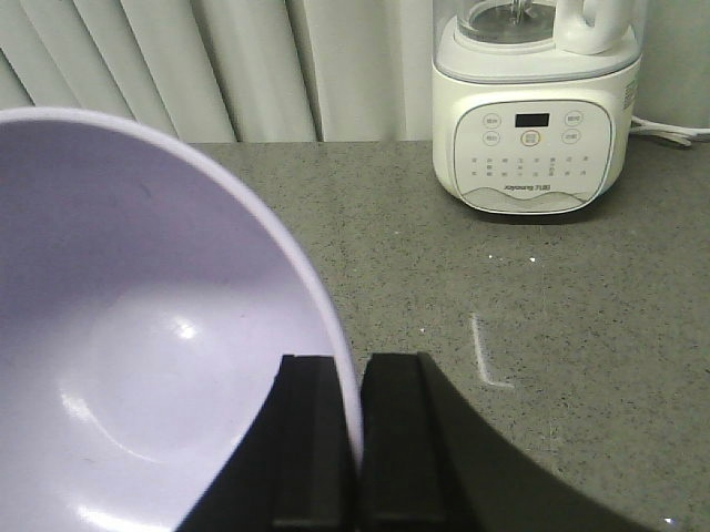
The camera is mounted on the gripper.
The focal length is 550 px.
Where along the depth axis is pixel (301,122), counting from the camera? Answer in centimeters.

approx. 80.0 centimeters

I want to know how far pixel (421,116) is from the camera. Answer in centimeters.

approx. 74.8 centimeters

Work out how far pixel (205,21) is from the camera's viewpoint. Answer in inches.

approx. 29.5 inches

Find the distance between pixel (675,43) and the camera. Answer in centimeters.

approx. 62.7 centimeters

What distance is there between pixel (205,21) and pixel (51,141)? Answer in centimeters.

approx. 70.3 centimeters

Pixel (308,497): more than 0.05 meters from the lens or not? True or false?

true

